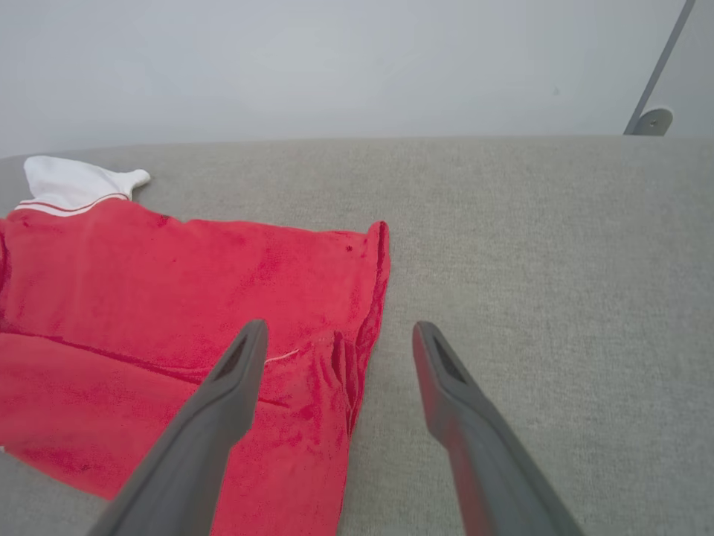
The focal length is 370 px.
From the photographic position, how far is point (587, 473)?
193 millimetres

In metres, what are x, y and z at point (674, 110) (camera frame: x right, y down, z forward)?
(0.483, -0.239, 0.565)

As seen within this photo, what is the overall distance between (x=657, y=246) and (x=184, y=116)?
64.5 centimetres

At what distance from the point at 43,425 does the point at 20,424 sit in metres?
0.018

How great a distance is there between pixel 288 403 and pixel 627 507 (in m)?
0.183

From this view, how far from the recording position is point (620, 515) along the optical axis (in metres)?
0.182

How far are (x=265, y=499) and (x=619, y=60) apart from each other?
22.88 inches

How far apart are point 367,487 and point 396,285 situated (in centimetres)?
12.7

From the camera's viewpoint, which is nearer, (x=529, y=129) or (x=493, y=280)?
(x=493, y=280)

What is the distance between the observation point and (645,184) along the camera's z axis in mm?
311

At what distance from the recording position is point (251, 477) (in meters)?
0.198

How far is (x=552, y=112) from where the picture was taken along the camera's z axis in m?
0.511

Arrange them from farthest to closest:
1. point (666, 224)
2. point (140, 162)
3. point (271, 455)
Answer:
point (140, 162), point (666, 224), point (271, 455)

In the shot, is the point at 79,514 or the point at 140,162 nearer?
the point at 79,514

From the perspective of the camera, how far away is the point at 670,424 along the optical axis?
0.201 metres

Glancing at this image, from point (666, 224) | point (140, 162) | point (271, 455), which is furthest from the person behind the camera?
point (140, 162)

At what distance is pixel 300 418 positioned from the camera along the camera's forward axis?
215 mm

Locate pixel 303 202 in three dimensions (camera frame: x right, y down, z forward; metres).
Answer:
(-0.049, -0.059, 0.329)

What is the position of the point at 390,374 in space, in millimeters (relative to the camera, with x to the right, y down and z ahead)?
(20, 66, 228)

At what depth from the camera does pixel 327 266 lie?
275 mm

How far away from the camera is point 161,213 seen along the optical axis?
13.51 inches

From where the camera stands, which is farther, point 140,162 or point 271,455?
point 140,162

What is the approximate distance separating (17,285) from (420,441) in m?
0.355
